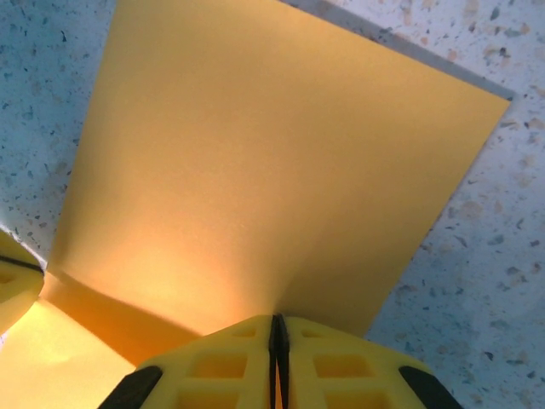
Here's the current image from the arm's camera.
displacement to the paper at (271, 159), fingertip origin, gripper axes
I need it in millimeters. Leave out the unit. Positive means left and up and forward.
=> 2, 45, 17
